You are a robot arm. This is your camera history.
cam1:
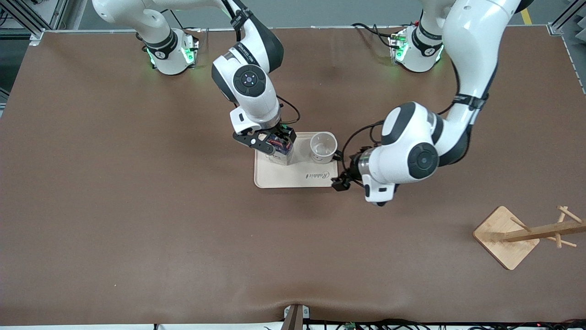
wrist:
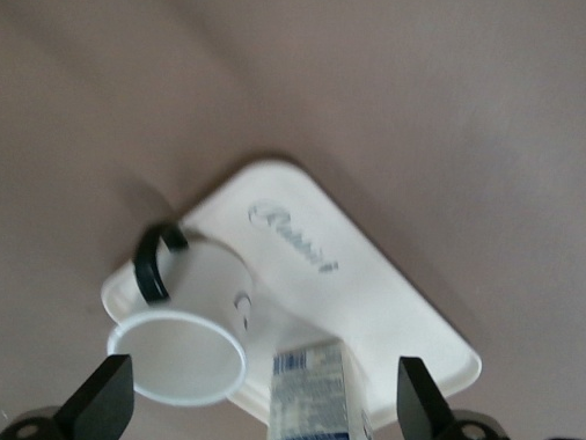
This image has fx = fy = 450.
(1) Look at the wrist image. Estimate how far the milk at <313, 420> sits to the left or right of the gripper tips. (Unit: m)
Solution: 0.025 metres right
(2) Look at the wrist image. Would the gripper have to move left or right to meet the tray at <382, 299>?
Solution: right
